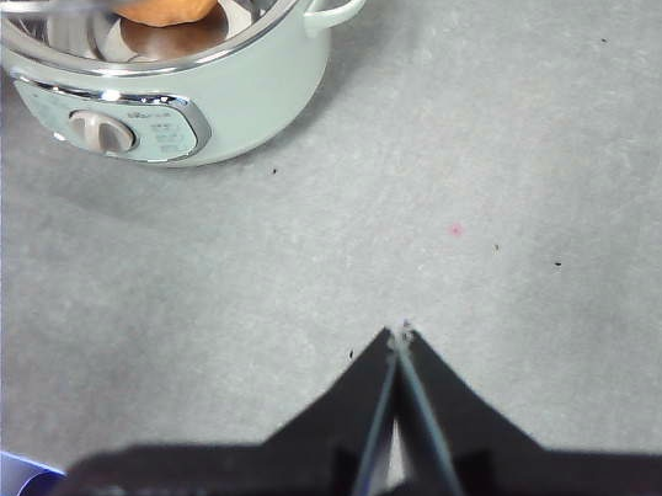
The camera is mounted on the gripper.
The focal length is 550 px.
> With the gripper at the image centre, which of its sides is more likely to bump the knob, right or left?
1. left
2. right
1. left
> Which half of a non-mirrored copy of this photo contains the knob, right or left?
1. right
2. left
2. left
